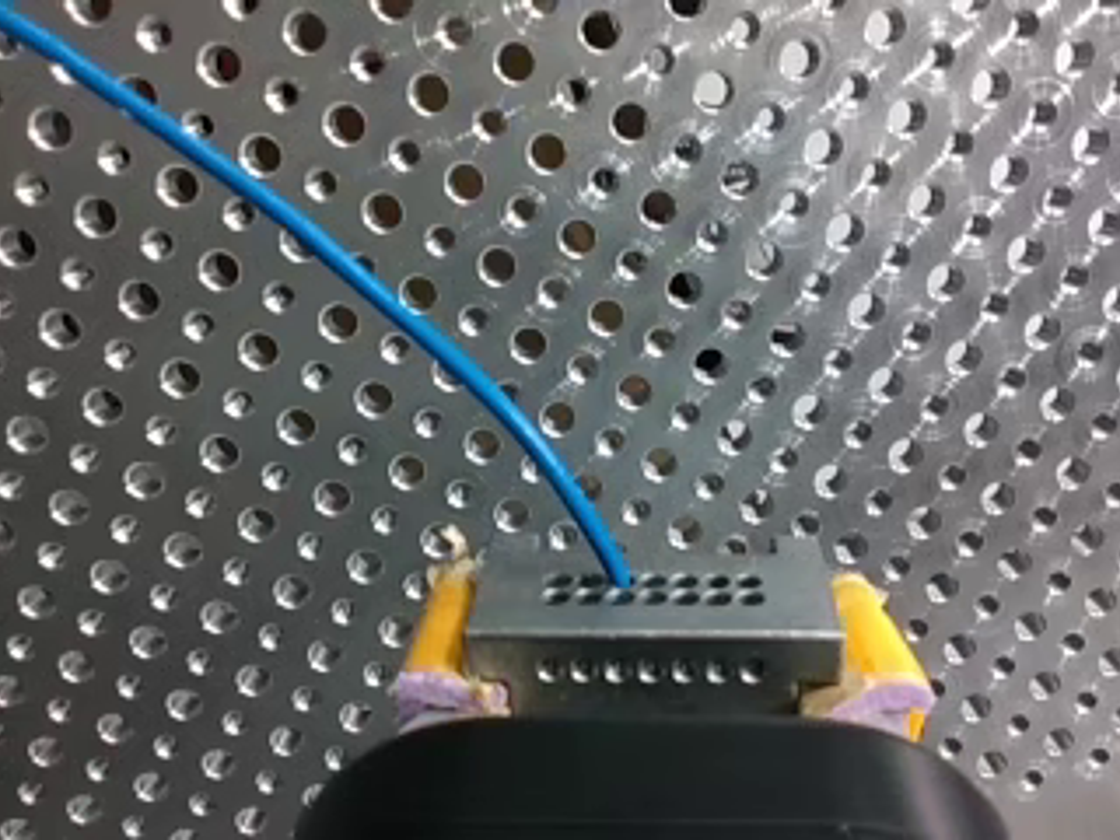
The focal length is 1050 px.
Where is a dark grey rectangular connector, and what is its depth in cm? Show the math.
Location: (712, 638)
Endpoints: (466, 633), (837, 623)
Size in pixels = √((837 - 466)² + (633 - 623)²) = 371 px
Physical size ≈ 4.1 cm
Distance = focal length · physical size / size in pixels = 1050 · 4.1 / 371 = 11.6 cm
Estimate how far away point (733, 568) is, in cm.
12.3
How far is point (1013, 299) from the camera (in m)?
0.259
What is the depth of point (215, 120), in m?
0.233
